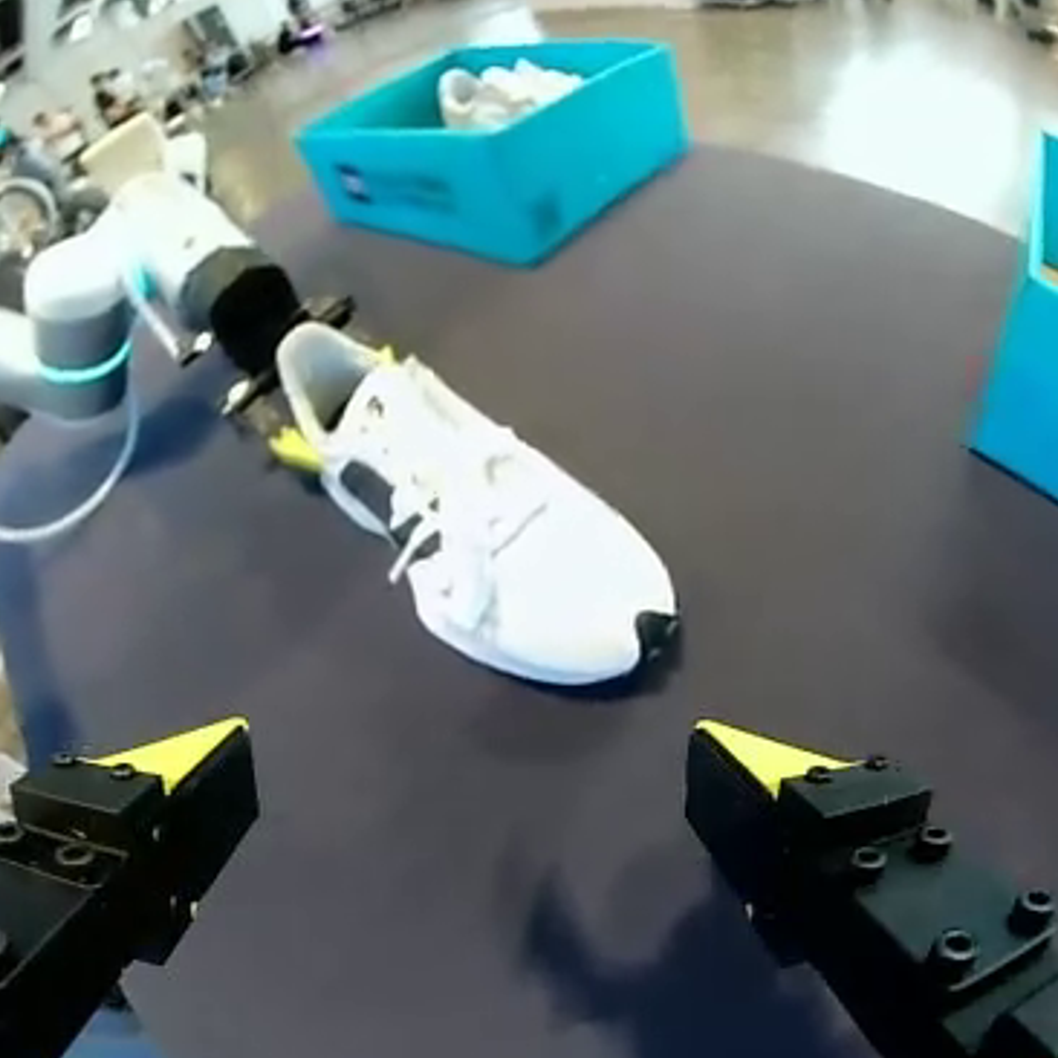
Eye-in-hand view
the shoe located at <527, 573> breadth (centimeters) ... 10
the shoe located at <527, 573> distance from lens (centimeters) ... 29
